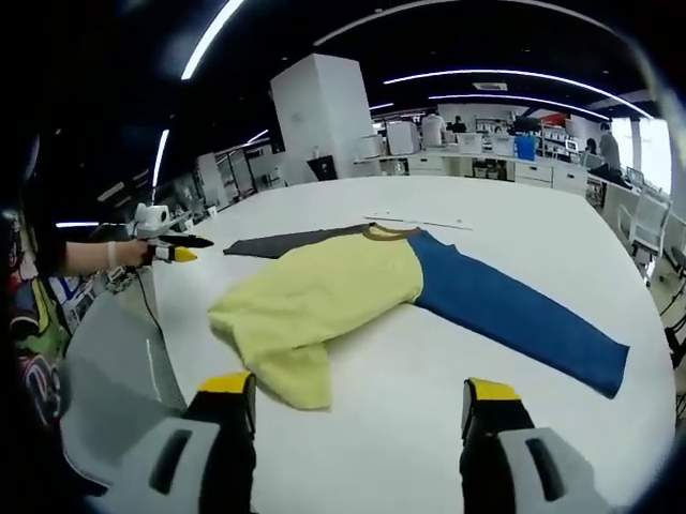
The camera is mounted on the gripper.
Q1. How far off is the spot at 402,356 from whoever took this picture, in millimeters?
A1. 225

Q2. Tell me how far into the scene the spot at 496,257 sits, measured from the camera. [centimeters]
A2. 33.7

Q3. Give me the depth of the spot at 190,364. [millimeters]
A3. 253

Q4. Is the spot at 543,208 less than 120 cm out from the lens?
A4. Yes.

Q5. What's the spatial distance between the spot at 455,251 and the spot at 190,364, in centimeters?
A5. 47.5

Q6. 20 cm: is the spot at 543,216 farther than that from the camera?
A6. Yes.

